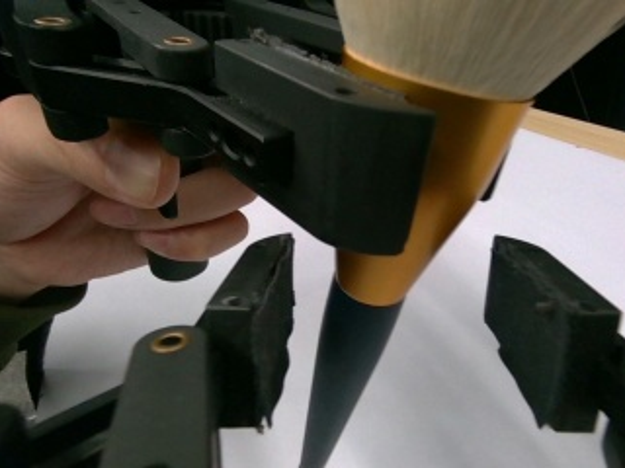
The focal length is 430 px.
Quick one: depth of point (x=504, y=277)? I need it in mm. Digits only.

112

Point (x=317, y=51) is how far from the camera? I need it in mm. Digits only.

91

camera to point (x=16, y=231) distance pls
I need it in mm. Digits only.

137

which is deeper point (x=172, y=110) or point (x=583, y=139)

point (x=583, y=139)

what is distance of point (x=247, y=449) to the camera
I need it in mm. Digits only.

229

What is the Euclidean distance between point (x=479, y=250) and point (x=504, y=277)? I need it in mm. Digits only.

213

